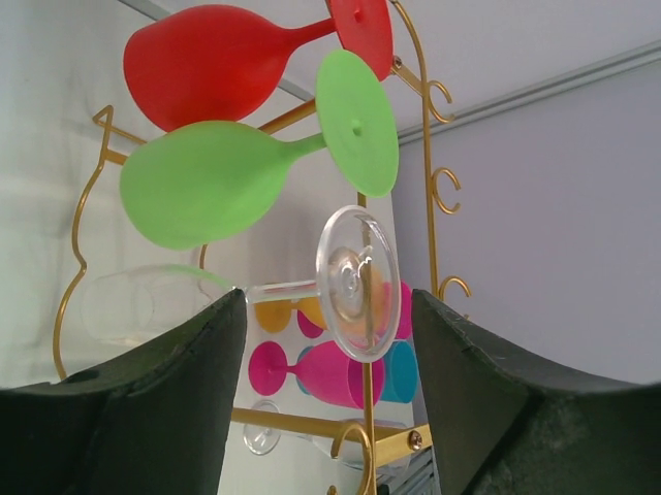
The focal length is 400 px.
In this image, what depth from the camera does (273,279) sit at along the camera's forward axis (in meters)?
0.611

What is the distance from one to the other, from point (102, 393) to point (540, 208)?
2.915ft

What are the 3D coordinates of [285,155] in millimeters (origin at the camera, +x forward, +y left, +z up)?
(233, 28, 54)

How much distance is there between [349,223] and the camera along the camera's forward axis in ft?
0.596

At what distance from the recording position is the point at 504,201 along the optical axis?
857 mm

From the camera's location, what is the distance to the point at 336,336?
164 millimetres

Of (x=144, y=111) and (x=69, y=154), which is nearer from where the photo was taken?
(x=144, y=111)

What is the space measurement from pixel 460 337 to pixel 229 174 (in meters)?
0.180

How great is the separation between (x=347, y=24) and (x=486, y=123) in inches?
30.41

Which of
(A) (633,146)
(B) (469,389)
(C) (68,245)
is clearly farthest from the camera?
(A) (633,146)

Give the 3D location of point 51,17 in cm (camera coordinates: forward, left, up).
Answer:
(41.3, 29.3, 24.0)

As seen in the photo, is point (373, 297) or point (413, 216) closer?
point (373, 297)

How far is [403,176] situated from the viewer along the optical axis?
100.6cm

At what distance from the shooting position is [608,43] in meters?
0.701

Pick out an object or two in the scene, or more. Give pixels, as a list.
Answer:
- gold rack (365,402)
- hanging clear glass (356,284)

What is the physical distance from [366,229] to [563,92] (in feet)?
2.667

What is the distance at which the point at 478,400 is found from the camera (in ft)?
0.260

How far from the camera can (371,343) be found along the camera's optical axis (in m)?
0.182
